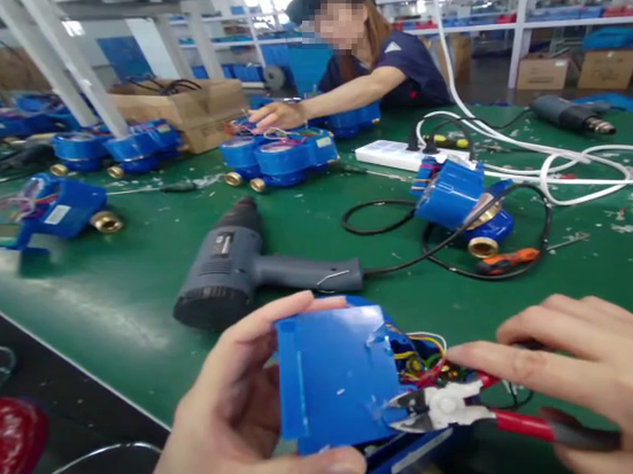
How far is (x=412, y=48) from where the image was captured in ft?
3.083

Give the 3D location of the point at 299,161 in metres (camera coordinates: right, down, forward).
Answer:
(-0.027, -0.185, 0.661)

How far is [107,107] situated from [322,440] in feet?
3.202

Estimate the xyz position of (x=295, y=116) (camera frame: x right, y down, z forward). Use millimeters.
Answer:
(-42, -334, 737)

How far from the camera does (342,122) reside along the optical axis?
88.4 centimetres

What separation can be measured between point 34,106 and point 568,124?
5.751 feet

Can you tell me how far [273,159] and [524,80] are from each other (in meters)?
4.472

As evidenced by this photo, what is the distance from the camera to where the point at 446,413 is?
0.537ft

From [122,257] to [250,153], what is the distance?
1.000 ft

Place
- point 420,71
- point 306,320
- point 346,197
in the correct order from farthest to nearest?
1. point 420,71
2. point 346,197
3. point 306,320

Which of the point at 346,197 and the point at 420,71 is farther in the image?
the point at 420,71

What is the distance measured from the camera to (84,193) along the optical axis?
2.054ft

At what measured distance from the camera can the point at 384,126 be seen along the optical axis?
99.1 centimetres

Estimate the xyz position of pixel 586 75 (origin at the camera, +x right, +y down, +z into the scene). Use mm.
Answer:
(3005, -2386, 3371)

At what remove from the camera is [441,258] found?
444mm

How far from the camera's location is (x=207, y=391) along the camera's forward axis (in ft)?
0.593

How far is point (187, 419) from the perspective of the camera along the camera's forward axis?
0.178 m

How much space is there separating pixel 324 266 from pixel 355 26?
38.26 inches

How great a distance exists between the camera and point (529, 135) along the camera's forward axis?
779 millimetres

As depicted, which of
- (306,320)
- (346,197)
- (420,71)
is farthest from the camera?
(420,71)

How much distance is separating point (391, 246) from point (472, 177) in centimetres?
16.2

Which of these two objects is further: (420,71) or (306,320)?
(420,71)
